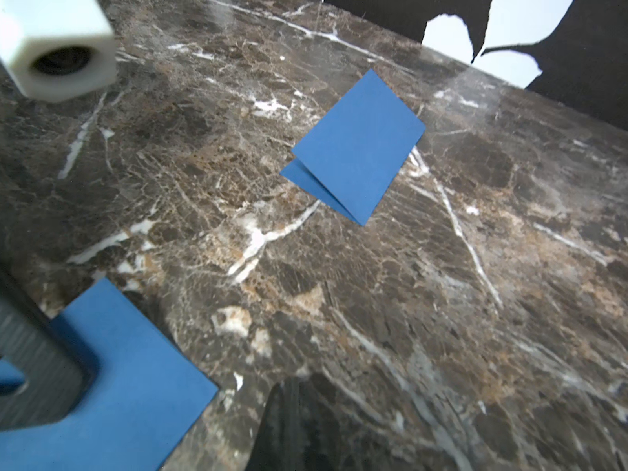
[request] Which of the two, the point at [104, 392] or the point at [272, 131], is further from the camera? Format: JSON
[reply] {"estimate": "point at [272, 131]"}
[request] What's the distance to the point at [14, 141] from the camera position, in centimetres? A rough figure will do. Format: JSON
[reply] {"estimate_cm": 14}
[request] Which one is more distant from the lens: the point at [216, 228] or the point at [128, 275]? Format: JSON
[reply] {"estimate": "point at [216, 228]"}
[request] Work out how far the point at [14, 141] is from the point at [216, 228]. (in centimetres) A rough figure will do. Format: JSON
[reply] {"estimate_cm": 13}
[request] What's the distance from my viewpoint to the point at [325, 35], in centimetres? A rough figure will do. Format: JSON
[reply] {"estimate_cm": 31}
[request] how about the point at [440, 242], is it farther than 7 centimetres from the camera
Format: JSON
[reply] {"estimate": true}
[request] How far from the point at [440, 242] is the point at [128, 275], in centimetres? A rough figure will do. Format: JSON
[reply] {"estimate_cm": 17}
